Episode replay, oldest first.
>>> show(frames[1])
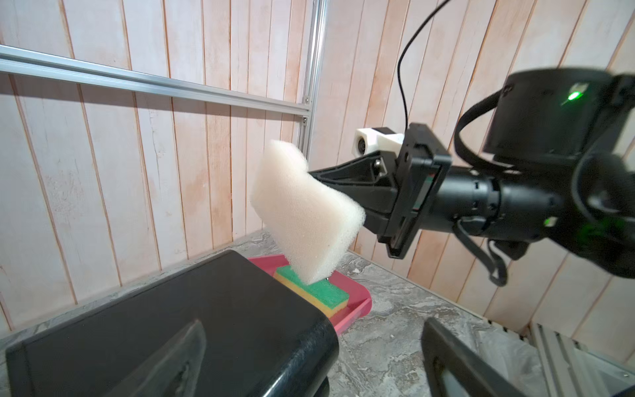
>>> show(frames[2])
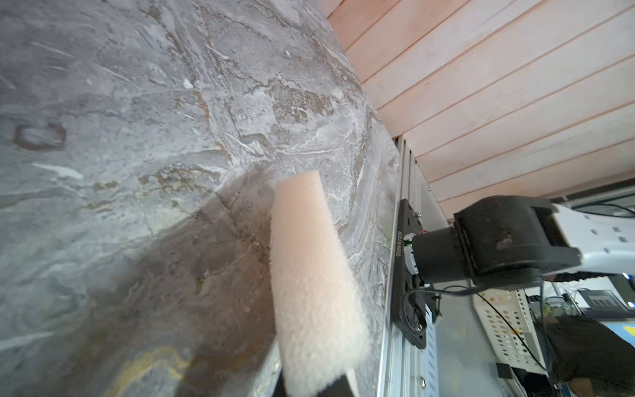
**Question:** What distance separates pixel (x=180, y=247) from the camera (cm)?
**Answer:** 10.4

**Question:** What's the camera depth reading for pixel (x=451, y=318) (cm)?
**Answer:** 38.2

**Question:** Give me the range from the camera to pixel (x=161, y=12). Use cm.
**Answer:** 13.7

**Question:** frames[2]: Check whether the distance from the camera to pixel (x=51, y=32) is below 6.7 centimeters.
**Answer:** No

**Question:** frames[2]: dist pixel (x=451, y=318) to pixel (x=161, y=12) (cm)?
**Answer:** 50.9

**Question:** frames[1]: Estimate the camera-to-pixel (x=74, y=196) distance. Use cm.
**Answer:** 38.7

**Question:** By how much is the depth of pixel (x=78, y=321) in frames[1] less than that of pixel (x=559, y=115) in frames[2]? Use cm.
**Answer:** 23.3

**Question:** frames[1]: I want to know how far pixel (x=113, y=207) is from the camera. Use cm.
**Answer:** 43.5

